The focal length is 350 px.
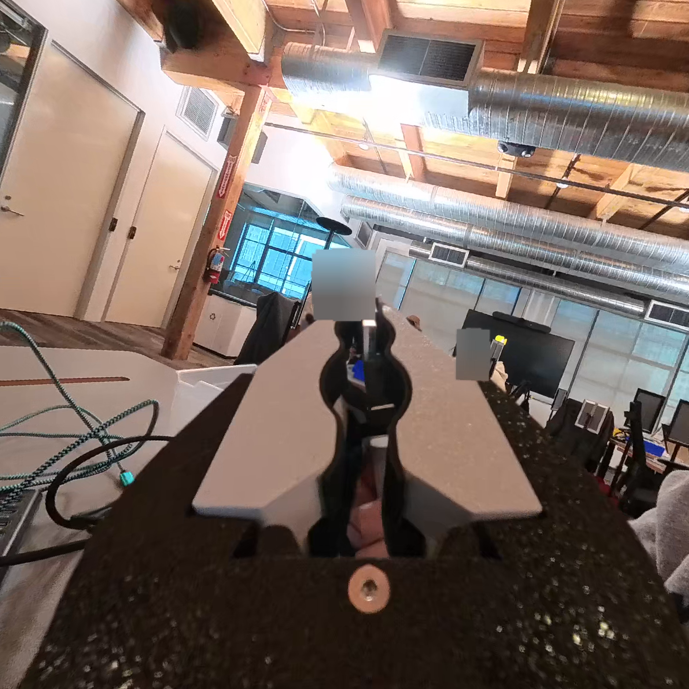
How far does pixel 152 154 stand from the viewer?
4233 mm

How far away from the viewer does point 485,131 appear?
252.0 cm

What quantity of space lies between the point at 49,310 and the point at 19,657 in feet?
15.480

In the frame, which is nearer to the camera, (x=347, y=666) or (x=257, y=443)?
(x=347, y=666)

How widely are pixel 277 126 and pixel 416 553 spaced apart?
5.268 metres

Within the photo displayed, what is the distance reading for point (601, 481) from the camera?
3447 millimetres

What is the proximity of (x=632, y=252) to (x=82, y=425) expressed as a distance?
524.1 cm

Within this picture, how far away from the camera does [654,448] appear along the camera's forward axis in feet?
11.467

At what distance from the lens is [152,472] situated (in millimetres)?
72

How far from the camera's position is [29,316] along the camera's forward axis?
3606mm

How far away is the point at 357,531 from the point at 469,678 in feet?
0.614

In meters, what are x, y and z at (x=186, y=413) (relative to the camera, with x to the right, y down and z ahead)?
(-0.191, 0.084, 0.448)

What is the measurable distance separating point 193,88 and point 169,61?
44.3 cm

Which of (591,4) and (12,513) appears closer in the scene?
(12,513)

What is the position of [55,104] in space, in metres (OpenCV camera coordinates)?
(-2.577, -2.153, 3.344)

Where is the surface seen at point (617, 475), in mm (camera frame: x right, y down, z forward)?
(2145, 1030, 2655)

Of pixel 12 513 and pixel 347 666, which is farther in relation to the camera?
pixel 12 513

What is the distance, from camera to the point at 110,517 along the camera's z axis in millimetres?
65

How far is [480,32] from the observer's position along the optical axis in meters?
2.723

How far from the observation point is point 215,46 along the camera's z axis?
374.5 centimetres

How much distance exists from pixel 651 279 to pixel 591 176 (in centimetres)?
166.3

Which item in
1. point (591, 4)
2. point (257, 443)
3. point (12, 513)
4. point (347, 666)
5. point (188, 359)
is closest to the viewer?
point (347, 666)

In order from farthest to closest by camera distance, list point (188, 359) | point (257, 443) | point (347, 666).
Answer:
point (188, 359) > point (257, 443) > point (347, 666)
